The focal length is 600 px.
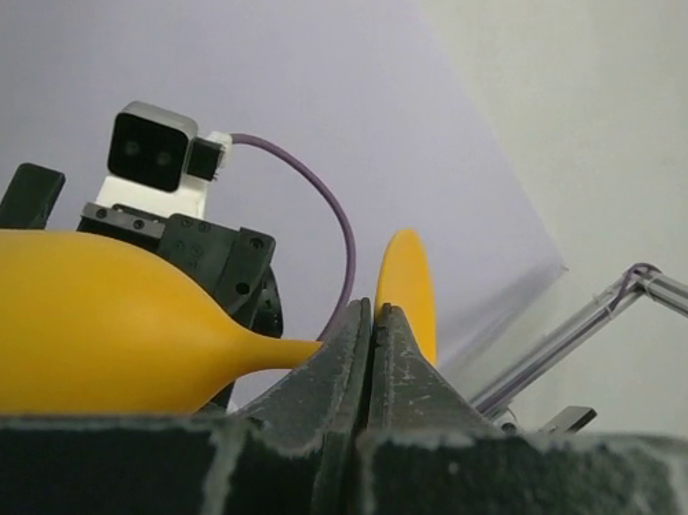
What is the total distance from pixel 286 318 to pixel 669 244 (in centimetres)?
71.4

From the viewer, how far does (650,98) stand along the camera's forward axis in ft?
3.10

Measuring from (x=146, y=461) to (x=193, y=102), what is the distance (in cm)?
76.5

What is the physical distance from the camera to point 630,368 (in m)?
1.12

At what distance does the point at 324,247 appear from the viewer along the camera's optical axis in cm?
83.6

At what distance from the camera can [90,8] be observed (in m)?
0.70

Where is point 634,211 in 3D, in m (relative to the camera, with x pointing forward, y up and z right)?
(1.002, 0.081, 0.514)

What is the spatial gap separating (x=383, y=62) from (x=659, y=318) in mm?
742

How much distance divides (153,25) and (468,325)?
61.8 centimetres

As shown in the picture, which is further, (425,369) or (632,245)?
(632,245)

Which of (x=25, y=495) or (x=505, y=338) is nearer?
(x=25, y=495)

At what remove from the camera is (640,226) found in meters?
1.01

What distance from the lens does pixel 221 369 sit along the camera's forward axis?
187 mm

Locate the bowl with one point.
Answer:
[28, 324]

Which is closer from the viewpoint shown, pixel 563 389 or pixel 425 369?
pixel 425 369

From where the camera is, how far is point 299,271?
0.84 m

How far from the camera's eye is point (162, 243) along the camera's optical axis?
1.124ft

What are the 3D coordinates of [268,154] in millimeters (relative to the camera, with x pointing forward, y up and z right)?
(780, 133, -96)
